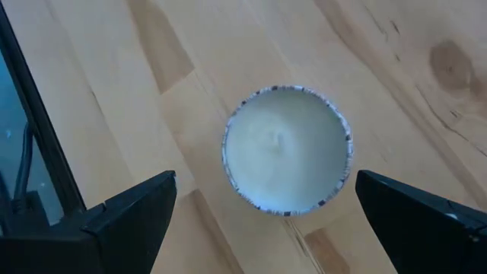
Input: Please state the horizontal and vertical adjustment that aligns the gripper's axis with the cup. I need it in centimetres. Use signs: + is right and down.
Output: (1, -1)
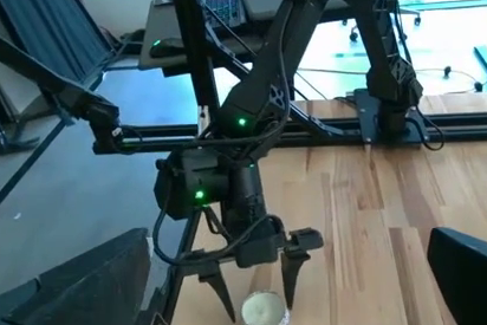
Input: Please state the horizontal and vertical adjustment that aligns the gripper's axis with the patterned cup. I need it in centimetres. Count right and down as positive.
Output: (0, 29)
